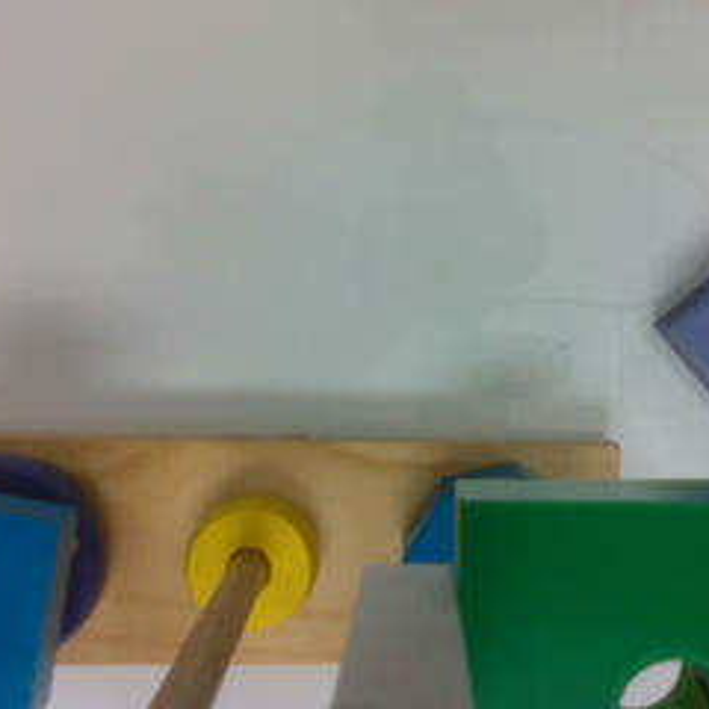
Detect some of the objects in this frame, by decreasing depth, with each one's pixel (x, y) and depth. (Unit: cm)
1. yellow ring: [270, 527], 32.5 cm
2. blue block: [429, 539], 31.8 cm

